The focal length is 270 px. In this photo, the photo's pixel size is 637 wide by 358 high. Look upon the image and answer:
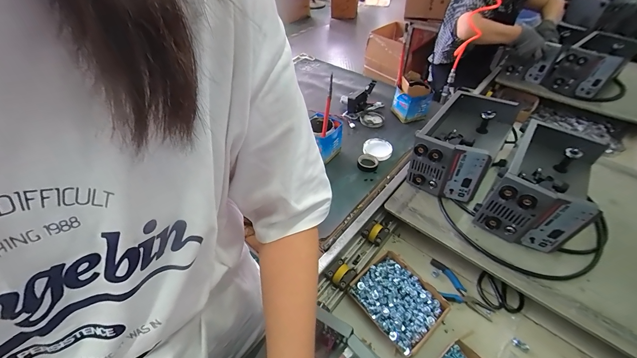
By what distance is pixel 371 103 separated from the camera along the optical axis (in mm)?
1013

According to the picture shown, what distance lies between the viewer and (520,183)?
0.55m

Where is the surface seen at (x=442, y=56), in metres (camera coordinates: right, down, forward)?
(0.545, -0.535, 1.196)

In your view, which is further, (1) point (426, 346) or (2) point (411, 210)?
(2) point (411, 210)

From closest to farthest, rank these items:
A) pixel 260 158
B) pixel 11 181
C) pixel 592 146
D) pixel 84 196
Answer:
pixel 11 181, pixel 84 196, pixel 260 158, pixel 592 146

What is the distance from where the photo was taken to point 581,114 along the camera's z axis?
1.07 m

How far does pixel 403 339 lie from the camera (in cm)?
53.9

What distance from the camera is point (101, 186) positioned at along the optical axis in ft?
0.55

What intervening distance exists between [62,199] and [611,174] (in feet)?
3.89

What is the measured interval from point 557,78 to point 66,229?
56.69 inches

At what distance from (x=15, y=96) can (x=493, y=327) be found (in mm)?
762

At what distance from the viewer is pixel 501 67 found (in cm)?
111.7

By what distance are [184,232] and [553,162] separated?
840mm

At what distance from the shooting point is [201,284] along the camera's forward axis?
0.26 m

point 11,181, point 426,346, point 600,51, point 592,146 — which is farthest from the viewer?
point 600,51

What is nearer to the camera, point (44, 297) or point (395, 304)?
point (44, 297)

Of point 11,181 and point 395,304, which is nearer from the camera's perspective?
point 11,181

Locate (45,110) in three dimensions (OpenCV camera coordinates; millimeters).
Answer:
(-138, -35, 138)

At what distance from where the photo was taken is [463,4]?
1.01 m

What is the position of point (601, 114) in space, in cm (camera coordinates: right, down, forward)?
(105.4, -24.2, 101.6)

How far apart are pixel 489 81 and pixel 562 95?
269 mm

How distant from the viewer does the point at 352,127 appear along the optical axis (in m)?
0.92

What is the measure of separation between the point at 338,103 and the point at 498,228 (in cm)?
63.8
